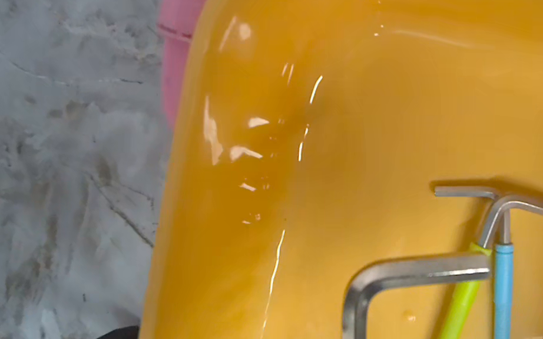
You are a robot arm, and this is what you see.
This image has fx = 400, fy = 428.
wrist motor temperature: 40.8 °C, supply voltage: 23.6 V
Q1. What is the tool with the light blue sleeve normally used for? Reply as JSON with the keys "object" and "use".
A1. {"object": "hex key", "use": "turning screws and bolts with hexagonal sockets"}

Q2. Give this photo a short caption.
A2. Hex keys in a shiny yellow-orange tray

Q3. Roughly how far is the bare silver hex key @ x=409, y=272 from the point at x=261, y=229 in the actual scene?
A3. 3.8 inches

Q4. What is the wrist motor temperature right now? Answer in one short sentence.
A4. The wrist motor temperature is 40.8 °C.

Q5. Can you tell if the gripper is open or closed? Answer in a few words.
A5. No, can't tell from this view

